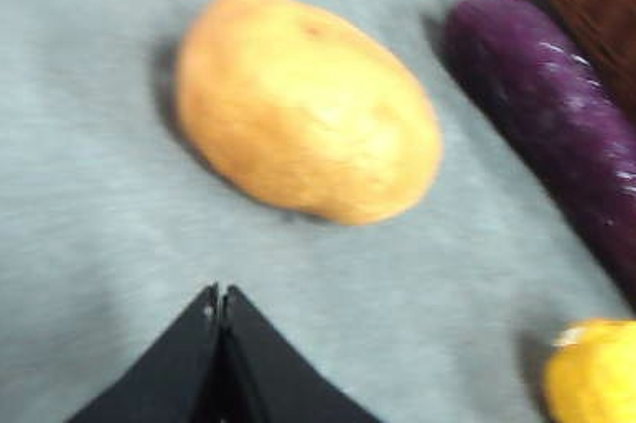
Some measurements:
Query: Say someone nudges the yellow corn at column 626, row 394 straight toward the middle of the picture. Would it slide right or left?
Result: Left
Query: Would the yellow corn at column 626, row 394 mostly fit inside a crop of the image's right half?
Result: Yes
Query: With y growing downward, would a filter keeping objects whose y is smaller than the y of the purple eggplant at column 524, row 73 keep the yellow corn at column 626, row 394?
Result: No
